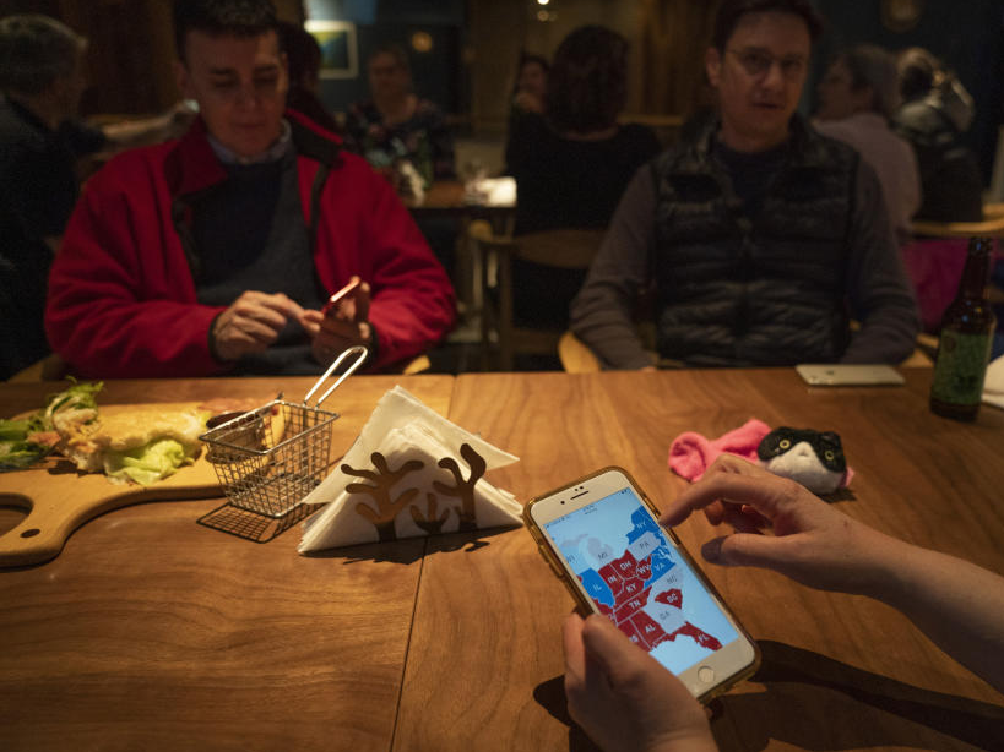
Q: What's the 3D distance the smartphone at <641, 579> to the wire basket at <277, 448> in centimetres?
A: 29.1 centimetres
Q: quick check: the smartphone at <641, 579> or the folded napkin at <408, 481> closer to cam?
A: the smartphone
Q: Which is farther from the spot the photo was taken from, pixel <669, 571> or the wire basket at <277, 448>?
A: the wire basket at <277, 448>
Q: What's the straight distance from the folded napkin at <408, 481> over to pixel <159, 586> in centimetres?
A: 18.1 centimetres
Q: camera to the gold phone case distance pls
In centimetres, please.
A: 56.6 centimetres
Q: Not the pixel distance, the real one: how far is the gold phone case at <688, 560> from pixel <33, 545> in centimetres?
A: 46.2 centimetres
